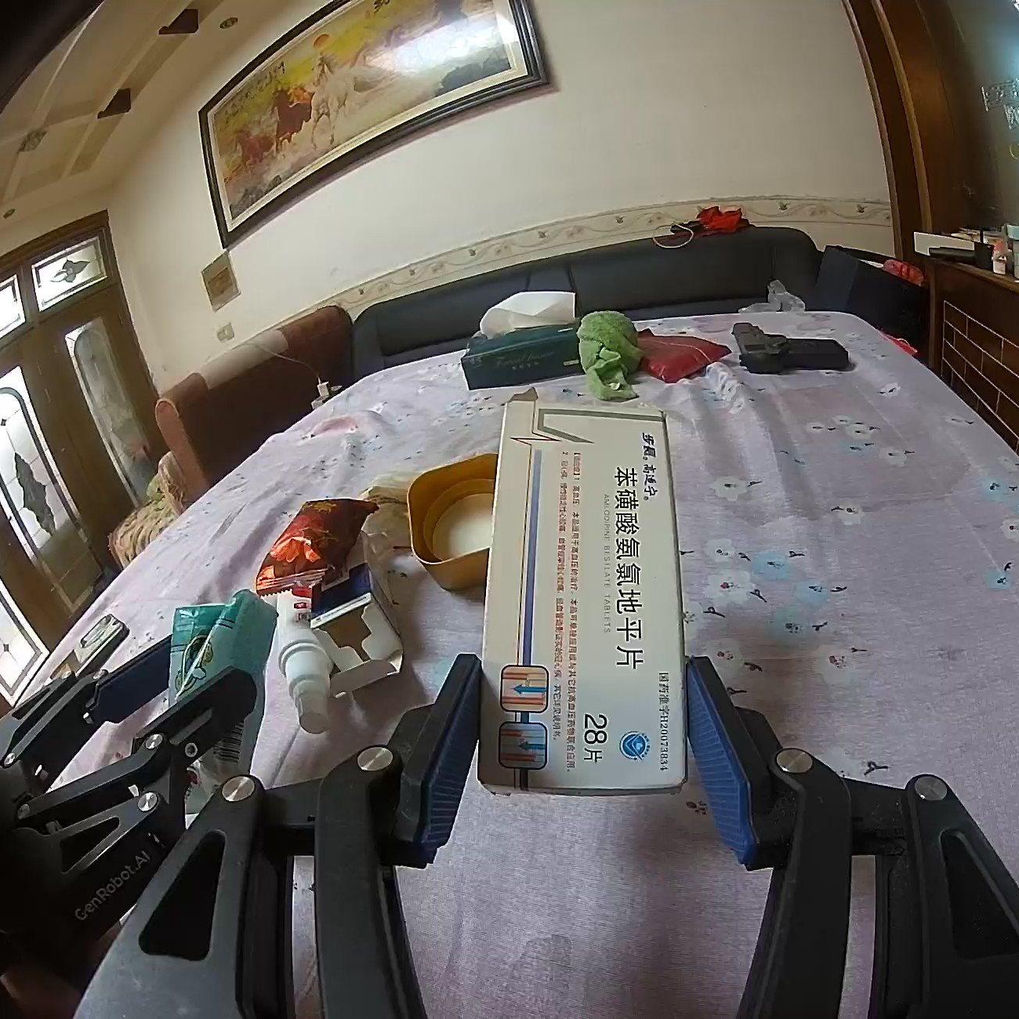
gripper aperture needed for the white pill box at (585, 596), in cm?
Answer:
5.0 cm
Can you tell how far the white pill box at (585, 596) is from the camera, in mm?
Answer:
122 mm
